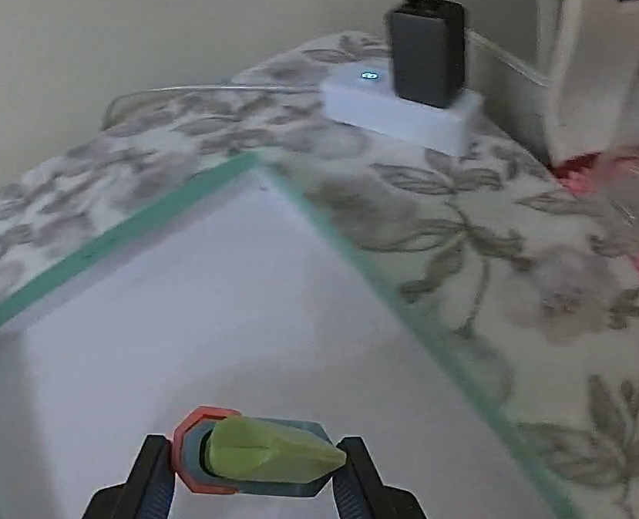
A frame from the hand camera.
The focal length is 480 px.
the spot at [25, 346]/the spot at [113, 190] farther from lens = The spot at [113, 190]
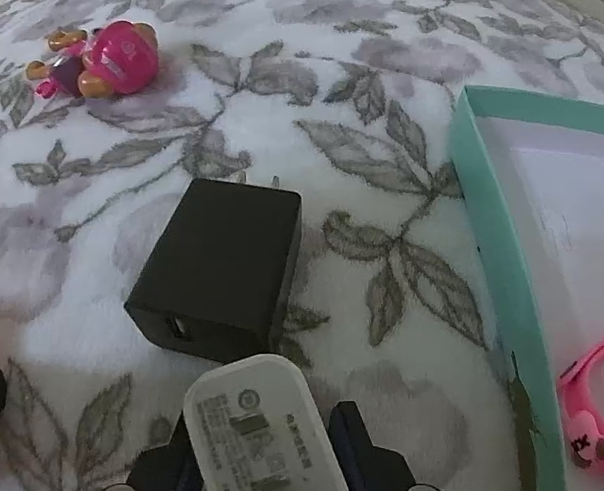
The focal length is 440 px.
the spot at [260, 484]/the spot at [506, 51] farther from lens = The spot at [506, 51]
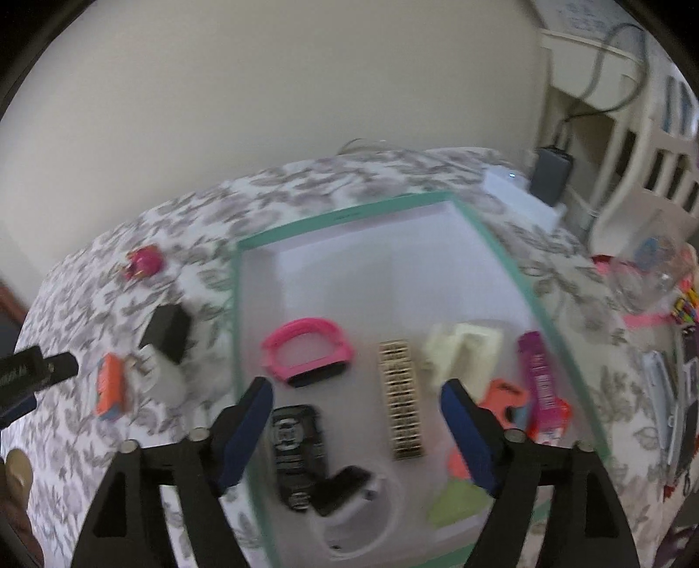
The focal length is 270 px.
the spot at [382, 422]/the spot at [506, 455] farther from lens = The spot at [382, 422]
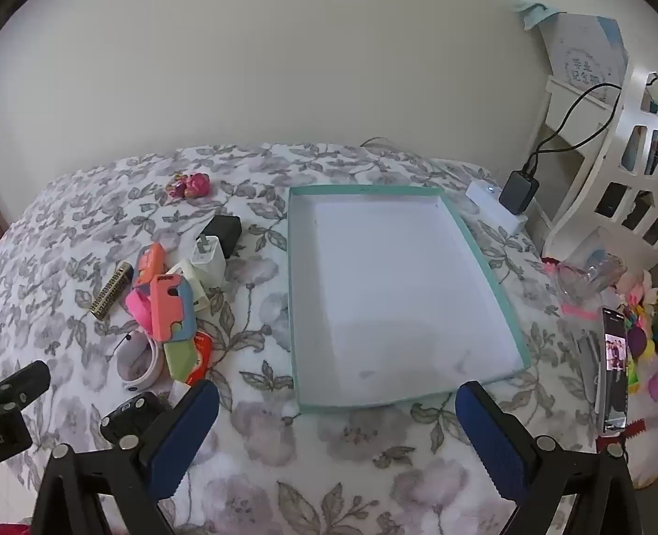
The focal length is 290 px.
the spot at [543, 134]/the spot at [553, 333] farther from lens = The spot at [543, 134]
